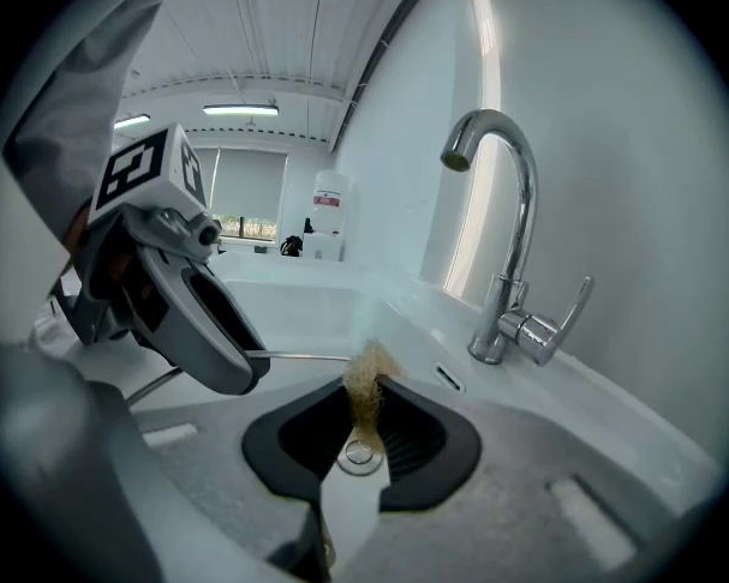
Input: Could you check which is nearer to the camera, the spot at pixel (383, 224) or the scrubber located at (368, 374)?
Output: It looks like the scrubber located at (368, 374) is nearer.
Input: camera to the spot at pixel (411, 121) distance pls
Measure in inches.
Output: Maybe 20.2 in.
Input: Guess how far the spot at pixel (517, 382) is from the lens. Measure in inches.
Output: It's about 6.3 in away.
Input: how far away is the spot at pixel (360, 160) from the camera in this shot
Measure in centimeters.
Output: Depth: 120.3 cm.
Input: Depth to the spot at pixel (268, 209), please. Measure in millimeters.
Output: It's about 3613 mm away.
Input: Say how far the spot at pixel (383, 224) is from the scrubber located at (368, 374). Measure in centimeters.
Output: It comes to 67.7 cm.
